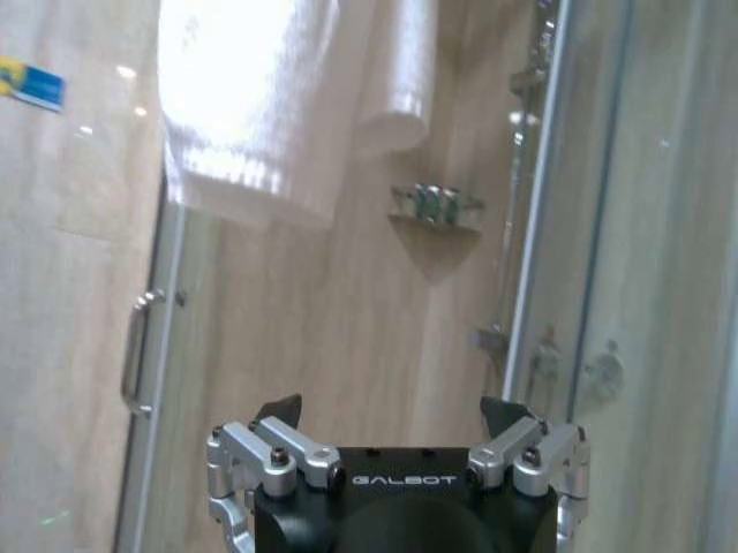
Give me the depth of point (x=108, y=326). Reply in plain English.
Somewhere near 0.873 m.
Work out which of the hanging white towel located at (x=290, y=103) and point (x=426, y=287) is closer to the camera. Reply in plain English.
I'd say the hanging white towel located at (x=290, y=103).
